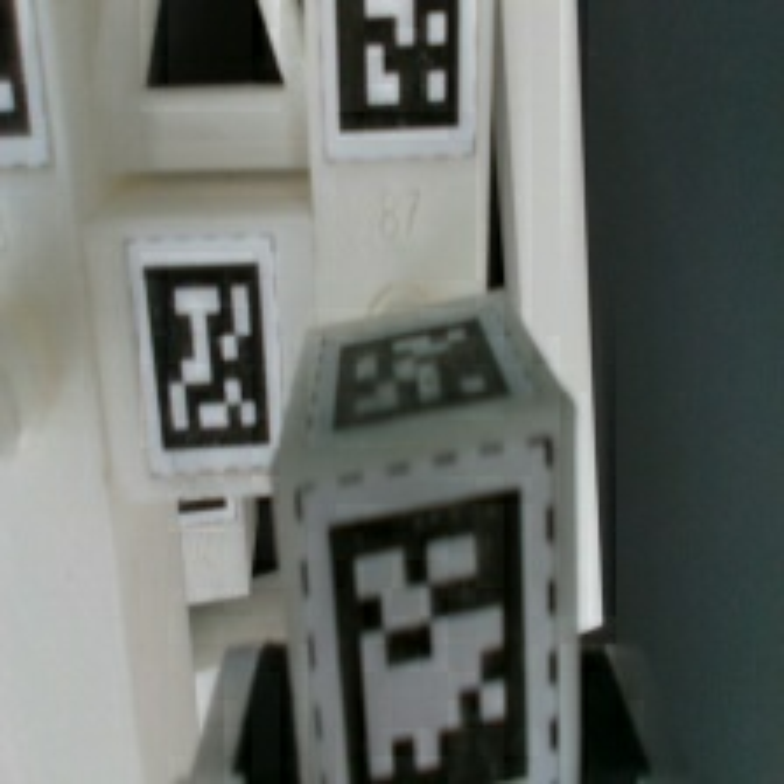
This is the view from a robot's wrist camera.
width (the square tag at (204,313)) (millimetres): 25
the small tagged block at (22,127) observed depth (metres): 0.091
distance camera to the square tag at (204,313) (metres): 0.099
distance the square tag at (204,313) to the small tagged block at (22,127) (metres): 0.033
